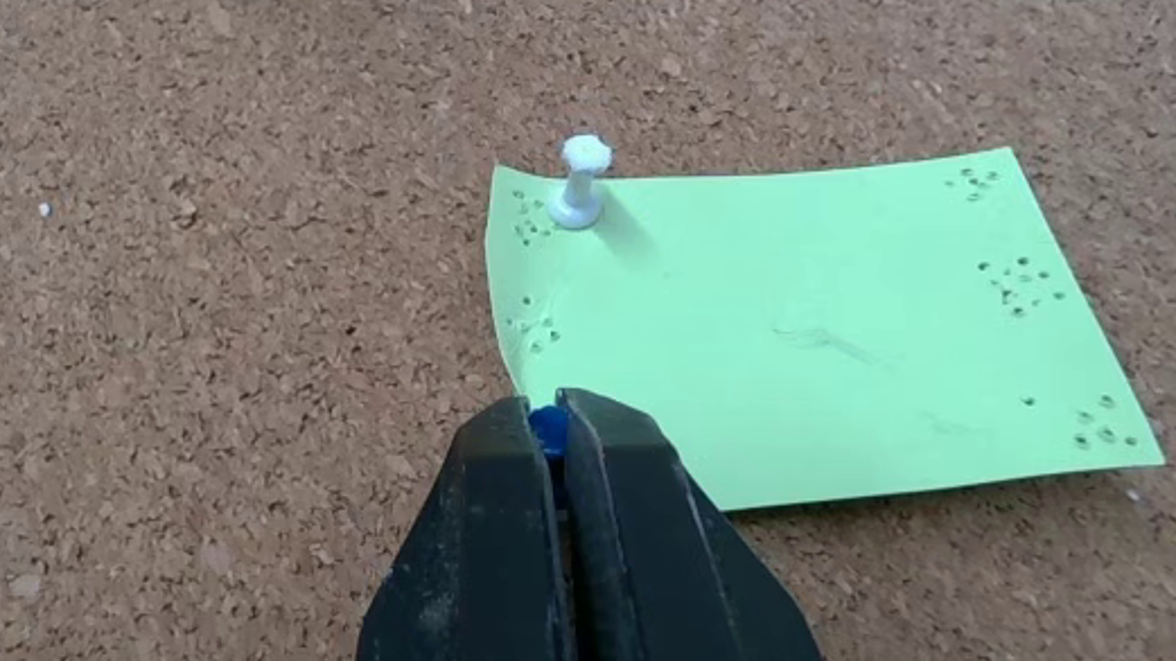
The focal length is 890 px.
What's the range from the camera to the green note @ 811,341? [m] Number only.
0.12
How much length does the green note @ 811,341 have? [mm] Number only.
79
